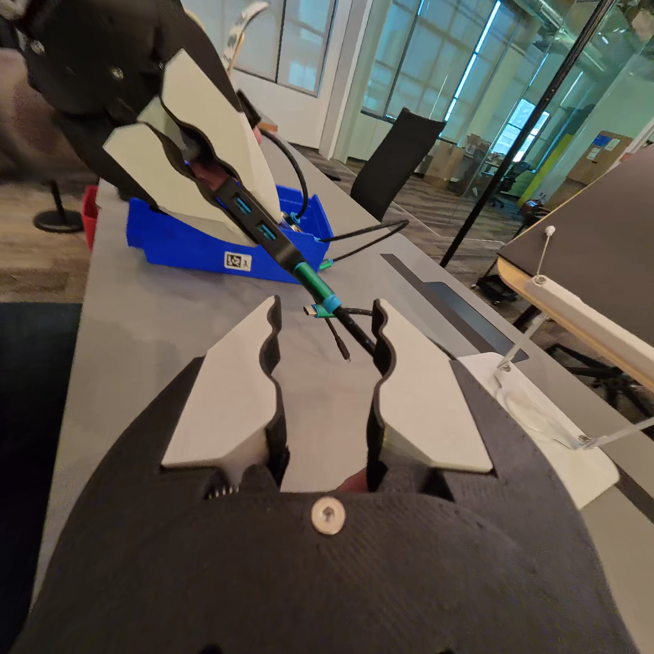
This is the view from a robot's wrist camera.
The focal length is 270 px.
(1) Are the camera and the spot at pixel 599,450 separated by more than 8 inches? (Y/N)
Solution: Y
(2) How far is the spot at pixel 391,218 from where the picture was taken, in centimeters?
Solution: 340.0 centimeters
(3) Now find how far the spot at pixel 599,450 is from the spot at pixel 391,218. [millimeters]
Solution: 3396 millimeters
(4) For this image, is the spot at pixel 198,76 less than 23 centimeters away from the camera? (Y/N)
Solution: Y
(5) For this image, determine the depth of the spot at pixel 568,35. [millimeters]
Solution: 4134 millimeters
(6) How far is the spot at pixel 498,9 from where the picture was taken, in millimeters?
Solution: 4448 millimeters
